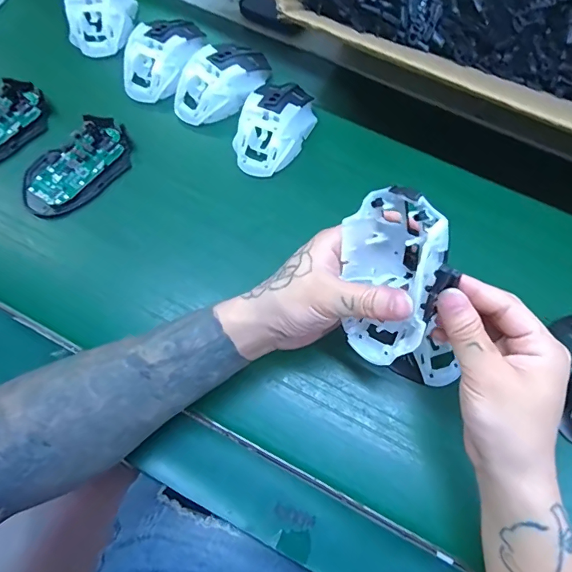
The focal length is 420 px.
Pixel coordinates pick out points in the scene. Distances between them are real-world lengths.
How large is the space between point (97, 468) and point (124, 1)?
50.2 centimetres

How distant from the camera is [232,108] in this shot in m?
0.462

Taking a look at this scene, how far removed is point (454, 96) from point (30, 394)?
1.568ft

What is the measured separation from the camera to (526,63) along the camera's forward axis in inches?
14.70

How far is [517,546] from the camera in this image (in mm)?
222

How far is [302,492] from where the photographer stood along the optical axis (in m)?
0.331

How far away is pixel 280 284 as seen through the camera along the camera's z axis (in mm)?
284

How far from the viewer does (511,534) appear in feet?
0.738

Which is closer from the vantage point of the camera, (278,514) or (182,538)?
(278,514)

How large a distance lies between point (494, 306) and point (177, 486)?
0.275m

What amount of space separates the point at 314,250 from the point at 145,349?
133 mm

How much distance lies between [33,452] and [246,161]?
29.6 centimetres

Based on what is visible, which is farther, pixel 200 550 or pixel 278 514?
pixel 200 550

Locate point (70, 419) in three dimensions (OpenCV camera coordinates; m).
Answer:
(-0.136, 0.087, 0.300)

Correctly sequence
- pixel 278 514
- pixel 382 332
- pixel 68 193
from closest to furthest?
pixel 382 332 < pixel 278 514 < pixel 68 193

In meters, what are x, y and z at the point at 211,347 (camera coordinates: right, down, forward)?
(-0.048, 0.043, 0.303)

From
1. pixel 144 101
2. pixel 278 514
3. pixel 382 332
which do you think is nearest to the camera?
pixel 382 332

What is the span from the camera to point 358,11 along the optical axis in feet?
1.200

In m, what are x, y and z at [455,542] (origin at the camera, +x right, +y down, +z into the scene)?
(0.131, 0.197, 0.306)

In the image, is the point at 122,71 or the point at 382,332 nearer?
the point at 382,332

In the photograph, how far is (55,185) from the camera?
1.463ft

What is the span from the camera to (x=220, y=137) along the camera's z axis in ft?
1.518

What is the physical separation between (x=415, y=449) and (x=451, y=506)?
0.169ft
